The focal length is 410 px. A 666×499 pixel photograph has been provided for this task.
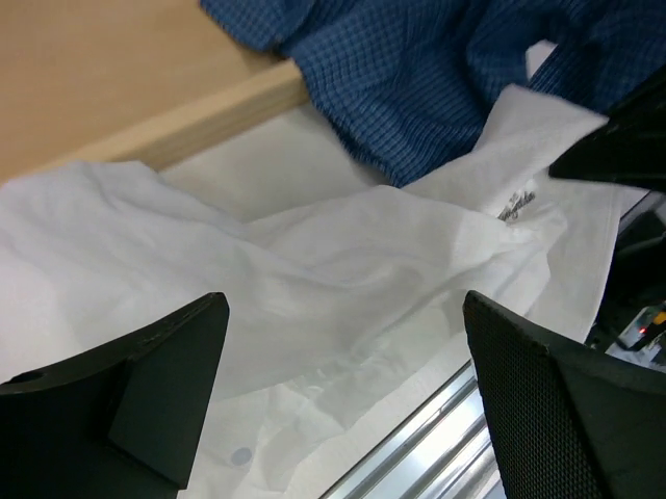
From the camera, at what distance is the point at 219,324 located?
141 mm

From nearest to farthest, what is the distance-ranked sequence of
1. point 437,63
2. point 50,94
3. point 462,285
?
point 462,285
point 50,94
point 437,63

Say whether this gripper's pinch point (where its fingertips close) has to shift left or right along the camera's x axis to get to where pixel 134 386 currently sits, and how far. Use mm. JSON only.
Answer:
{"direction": "left", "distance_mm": 44}

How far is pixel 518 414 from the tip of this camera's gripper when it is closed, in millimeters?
69

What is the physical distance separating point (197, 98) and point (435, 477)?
1.237ft

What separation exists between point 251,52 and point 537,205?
0.986 ft

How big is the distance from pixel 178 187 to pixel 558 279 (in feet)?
0.922

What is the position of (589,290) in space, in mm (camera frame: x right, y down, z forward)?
(133, 21, 213)

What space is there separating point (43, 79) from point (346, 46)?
245mm

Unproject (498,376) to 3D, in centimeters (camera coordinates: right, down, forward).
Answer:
(4.5, 3.6, 11.4)

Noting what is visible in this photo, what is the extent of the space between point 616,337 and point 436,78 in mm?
328

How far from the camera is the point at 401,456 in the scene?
0.325 m

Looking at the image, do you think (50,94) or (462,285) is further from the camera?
(50,94)

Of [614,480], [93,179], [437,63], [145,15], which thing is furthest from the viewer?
[437,63]

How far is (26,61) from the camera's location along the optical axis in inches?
12.54

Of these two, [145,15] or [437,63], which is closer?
[145,15]

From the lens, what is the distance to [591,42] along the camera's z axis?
1.063 feet

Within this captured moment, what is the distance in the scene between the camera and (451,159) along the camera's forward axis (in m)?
0.411

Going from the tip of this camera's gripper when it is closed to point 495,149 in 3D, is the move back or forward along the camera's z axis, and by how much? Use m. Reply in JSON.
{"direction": "forward", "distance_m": 0.040}

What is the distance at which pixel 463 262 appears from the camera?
0.179 m

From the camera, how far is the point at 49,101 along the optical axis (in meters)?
0.316

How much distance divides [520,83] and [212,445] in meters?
0.428

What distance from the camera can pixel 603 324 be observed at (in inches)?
16.23

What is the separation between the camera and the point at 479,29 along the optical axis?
1.196 ft

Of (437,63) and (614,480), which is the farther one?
(437,63)

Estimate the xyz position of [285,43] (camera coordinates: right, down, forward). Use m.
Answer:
(-0.047, -0.186, 0.363)

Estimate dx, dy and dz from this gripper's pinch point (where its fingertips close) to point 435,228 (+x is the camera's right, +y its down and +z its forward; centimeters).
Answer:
(4.3, -2.9, 3.6)
